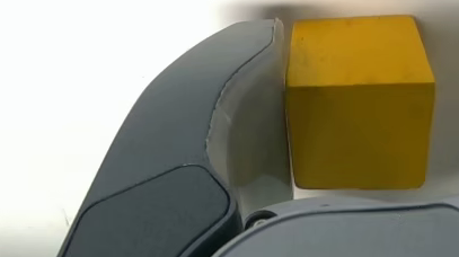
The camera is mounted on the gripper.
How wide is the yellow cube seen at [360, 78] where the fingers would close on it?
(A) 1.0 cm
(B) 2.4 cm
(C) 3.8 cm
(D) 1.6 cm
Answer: C
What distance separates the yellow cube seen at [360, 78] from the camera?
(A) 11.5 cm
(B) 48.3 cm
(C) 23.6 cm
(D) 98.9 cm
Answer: A
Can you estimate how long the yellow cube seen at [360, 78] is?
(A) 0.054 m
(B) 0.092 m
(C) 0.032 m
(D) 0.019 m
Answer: A
